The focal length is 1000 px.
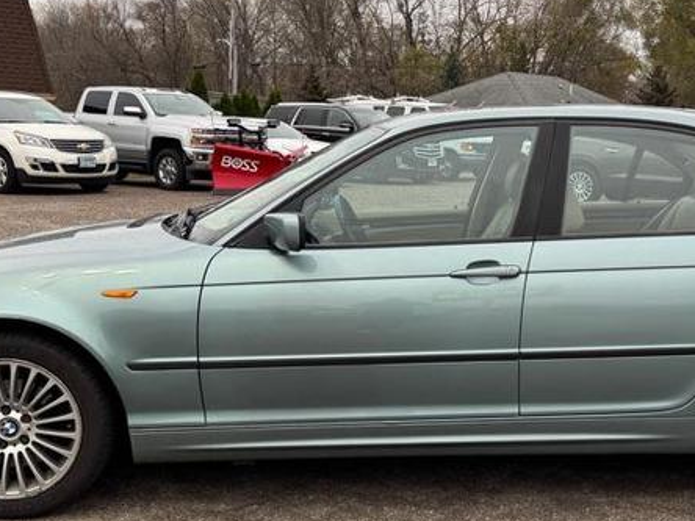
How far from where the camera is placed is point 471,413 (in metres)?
3.90

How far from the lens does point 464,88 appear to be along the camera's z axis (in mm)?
44057

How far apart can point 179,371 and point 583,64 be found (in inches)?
2438

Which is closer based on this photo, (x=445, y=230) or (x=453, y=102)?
(x=445, y=230)

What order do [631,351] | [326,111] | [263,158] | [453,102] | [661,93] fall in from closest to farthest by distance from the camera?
[631,351]
[263,158]
[326,111]
[453,102]
[661,93]

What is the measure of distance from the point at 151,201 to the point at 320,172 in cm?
1346

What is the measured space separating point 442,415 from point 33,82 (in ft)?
92.7

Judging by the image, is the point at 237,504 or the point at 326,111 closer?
the point at 237,504

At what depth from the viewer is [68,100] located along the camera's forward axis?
240ft

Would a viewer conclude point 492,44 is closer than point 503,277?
No

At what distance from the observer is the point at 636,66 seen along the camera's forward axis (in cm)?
6293

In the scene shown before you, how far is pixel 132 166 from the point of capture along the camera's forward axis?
795 inches

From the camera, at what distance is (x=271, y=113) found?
90.1 feet

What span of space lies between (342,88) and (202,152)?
139 feet

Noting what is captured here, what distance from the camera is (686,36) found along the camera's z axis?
194ft

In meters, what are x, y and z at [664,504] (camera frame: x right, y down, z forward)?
(1.30, 1.01, 3.99)

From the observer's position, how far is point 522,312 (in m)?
3.81

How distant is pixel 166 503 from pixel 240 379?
680 mm

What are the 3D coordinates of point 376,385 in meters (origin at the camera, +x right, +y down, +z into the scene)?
(0.12, 0.48, 3.87)

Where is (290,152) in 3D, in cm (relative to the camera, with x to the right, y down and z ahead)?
(-98, -190, 1784)

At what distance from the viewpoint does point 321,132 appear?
26336 mm

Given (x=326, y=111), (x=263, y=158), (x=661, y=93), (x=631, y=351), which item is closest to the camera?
(x=631, y=351)

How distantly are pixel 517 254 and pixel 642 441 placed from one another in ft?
3.02
